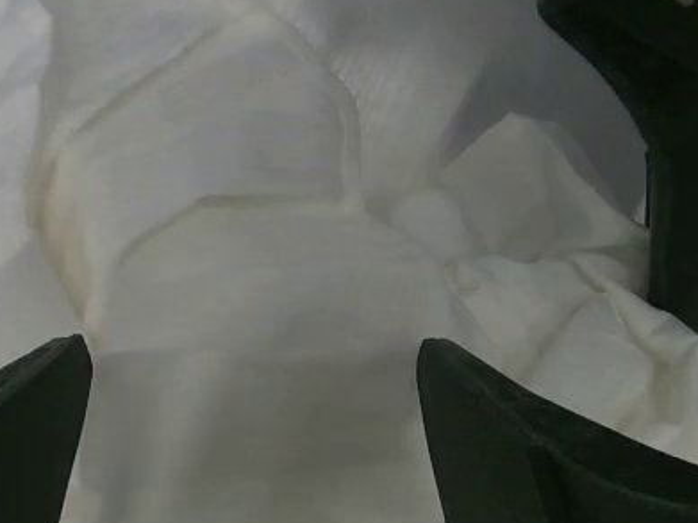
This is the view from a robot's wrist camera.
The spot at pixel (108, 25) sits 9.0 inches from the camera.
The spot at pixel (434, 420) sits 5.4 inches from the camera.
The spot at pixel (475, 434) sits 4.3 inches from the camera.
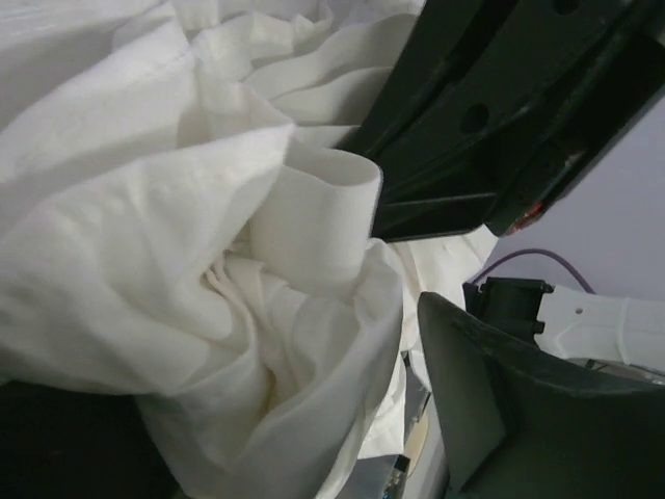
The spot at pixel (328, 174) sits 4.1 inches from the camera.
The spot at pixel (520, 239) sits 28.6 inches from the camera.
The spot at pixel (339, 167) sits 4.2 inches from the camera.
